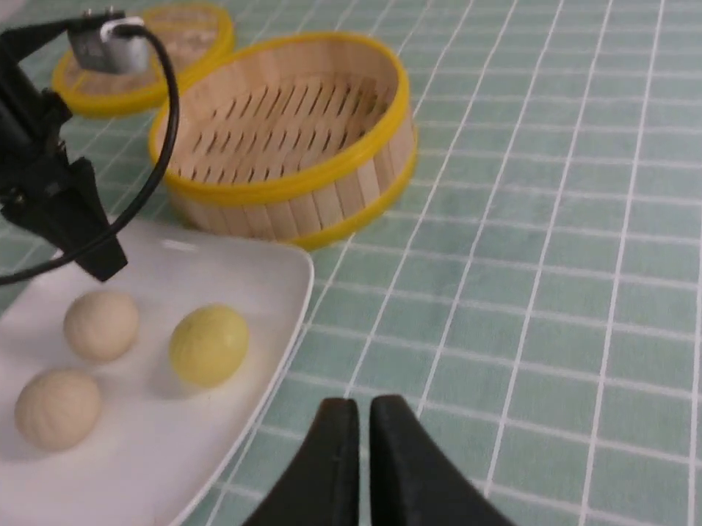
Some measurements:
How far away does the steamer at column 289, row 183 sit from the point where this was shot (cm)? Roughly is fine. Write numbers in words.
Answer:
Forty-eight centimetres.
What depth does the camera see the plate at column 260, row 270 at (cm)? Roughly is fine. Write numbers in words.
Answer:
Fifty centimetres.
Looking at this photo, what's the depth of the point at column 458, row 452 (cm)? Roughly is fine. Write numbers in words.
Answer:
Thirty-eight centimetres.
Is it more than 17 centimetres from the camera to the point at column 61, row 204? Answer yes or no.
Answer:
Yes.
does the point at column 430, row 226 exceed 30 centimetres in distance from the camera
Answer yes or no.
Answer:
Yes.
From the plate at column 260, row 270, how far is the steamer at column 289, row 183 (cm)? Roughly is fine. Write numbers in words.
Answer:
Seven centimetres.
